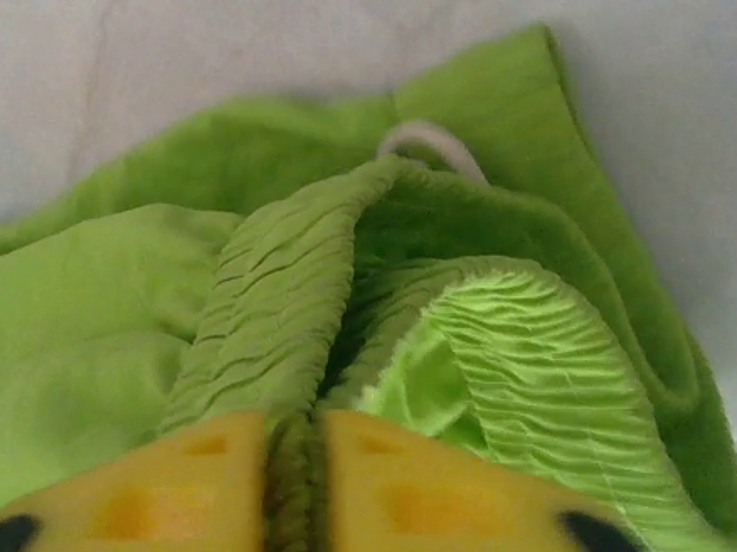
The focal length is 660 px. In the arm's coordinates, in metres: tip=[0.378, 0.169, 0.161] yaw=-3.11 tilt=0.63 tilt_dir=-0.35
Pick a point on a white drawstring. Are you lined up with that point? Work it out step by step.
White drawstring: at (416, 133)
Spot straight below the gripper: (383, 364)
Error right in the picture: about -0.038 m, after correcting for the viewing angle (in raw pixels, the point is right of the landing spot)
Error up in the picture: about 0.024 m
Picture right, in the arm's axes = (cos(yaw), sin(yaw)) = (cos(-3.11), sin(-3.11)) = (-1.000, -0.032)
Picture up, in the arm's axes = (-sin(yaw), cos(yaw)) = (0.032, -1.000)
Move = error right * picture right + error up * picture up = -0.038 * (-1.000, -0.032) + 0.024 * (0.032, -1.000) = (0.039, -0.023) m
Target = tip + move = (0.378, 0.169) + (0.039, -0.023) = (0.417, 0.146) m
Length of the move = sqrt(0.039^2 + (-0.023)^2) = 0.045 m
Lined up (within 0.02 m)? 0.045 >= 0.02, so no
